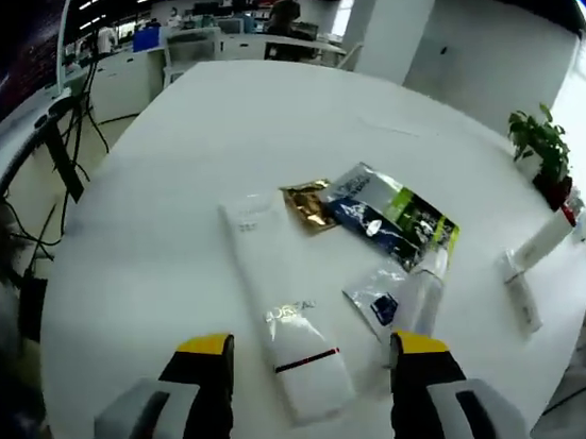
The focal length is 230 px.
Depth check: which is nearer the camera, the smaller tube at 421,294 or the round white table at 149,222? Reply in plain English.

The nearer one is the smaller tube.

Find the distance between the long white tube at 287,317 and the camera. Use cm. Reply in plain English.

The long white tube at 287,317 sits about 12.6 cm away.

How far apart are the green-blue packet at 392,216 and the smaller tube at 421,294 in real space, point to point, in cm? Reply in plain English.

The distance is about 10.9 cm.

Give me the depth of the green-blue packet at 392,216. Use cm. Reply in plain English.

Estimated at 22.8 cm.

Which is the more faraway one, the spot at 156,291 or the spot at 355,226? Reply in plain English.

The spot at 355,226 sits farther back.

What distance separates the gold sachet at 312,205 from the camera, in cm? Reply in plain English.

22.2 cm from the camera.

Tell me which of the spot at 291,115 and the spot at 197,186 is more distant from the lens. Reply in plain English.

The farther one is the spot at 291,115.

